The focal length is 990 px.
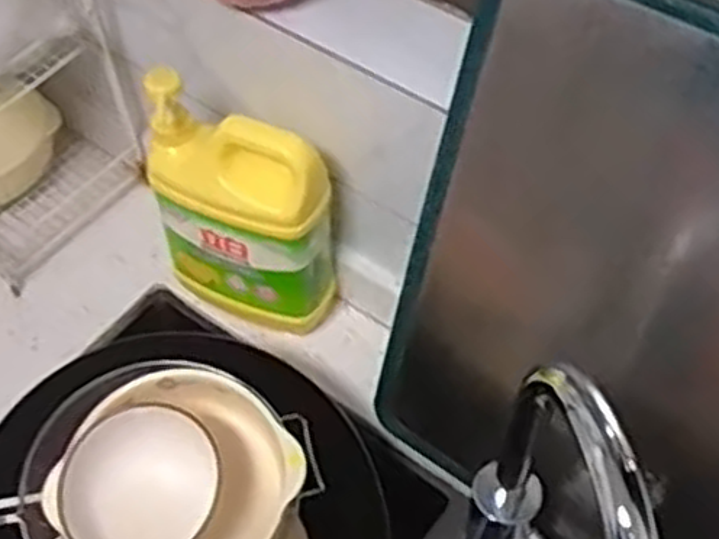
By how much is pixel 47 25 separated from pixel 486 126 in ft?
1.252

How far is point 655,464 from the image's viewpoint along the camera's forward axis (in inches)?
27.54

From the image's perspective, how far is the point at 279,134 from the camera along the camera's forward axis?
2.450 feet

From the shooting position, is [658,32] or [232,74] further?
[232,74]

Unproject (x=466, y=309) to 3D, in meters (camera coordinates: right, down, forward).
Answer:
(0.075, 0.028, 0.705)

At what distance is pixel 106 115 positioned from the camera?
1.025m

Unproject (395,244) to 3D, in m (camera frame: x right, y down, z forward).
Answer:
(0.030, -0.021, 0.838)

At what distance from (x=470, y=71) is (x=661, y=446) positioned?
0.293 meters

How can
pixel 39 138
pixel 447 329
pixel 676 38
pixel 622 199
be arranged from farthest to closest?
1. pixel 39 138
2. pixel 447 329
3. pixel 622 199
4. pixel 676 38

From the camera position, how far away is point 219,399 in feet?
2.336

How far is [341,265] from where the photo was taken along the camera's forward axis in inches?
34.43

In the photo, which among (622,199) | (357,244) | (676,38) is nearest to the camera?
(676,38)

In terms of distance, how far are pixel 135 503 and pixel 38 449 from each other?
0.322 feet

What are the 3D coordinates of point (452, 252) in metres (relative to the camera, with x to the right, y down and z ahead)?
(0.065, -0.012, 0.694)

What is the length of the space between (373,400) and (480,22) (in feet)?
1.146

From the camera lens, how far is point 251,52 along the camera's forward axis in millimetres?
889

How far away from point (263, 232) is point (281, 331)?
0.152 meters

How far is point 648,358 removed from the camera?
68.0cm

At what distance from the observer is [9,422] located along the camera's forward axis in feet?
2.420

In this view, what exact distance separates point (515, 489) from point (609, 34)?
0.309 m

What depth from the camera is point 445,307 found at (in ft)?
2.349

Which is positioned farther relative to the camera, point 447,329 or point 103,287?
point 103,287

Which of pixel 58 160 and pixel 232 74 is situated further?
pixel 58 160
